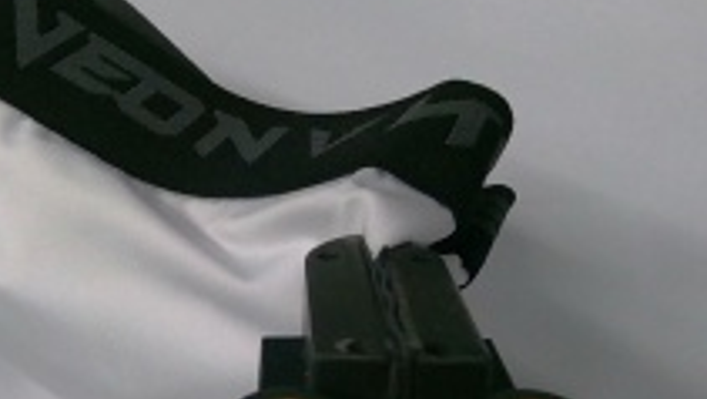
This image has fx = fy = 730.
Out of pixel (581, 125) and pixel (65, 155), which is closer in?

Pixel (65, 155)

Hey, which is nearer the camera, pixel (701, 55) or pixel (212, 283)?

Pixel (212, 283)

what is distance of pixel (105, 38) to the camera
(in metres)

0.163 meters

